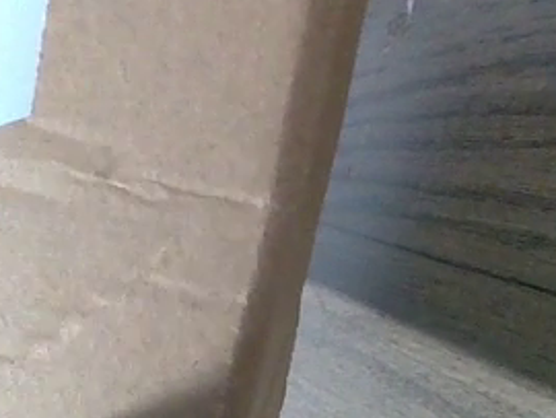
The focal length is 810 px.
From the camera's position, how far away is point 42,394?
0.333ft

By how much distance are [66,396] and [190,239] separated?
0.026 metres

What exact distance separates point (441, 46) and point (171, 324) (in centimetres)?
19.1

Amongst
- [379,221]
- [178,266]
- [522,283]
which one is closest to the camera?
[178,266]

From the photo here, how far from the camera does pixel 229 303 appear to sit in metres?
0.095

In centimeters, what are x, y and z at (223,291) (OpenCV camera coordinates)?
(-0.7, 1.0, 9.5)

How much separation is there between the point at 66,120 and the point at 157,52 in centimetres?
1.5

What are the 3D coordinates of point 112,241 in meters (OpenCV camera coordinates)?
(-0.020, 0.004, 0.098)

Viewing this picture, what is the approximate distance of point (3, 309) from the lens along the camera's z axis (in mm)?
103

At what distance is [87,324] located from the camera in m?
0.099

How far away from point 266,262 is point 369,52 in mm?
225

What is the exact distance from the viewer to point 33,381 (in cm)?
10.2

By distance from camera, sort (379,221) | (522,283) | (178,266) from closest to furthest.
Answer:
(178,266) < (522,283) < (379,221)

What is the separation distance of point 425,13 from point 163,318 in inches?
8.11

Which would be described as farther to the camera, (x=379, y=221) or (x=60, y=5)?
(x=379, y=221)

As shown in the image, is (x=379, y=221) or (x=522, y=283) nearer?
(x=522, y=283)

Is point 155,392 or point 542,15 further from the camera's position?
point 542,15

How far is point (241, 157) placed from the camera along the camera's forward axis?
9.3 centimetres

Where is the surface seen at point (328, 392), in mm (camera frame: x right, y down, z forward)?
(18, 67, 294)

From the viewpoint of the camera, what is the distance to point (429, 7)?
274 millimetres

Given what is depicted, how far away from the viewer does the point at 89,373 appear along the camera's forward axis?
0.100 metres

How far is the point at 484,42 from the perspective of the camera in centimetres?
24.4

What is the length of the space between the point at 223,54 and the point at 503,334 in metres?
0.149
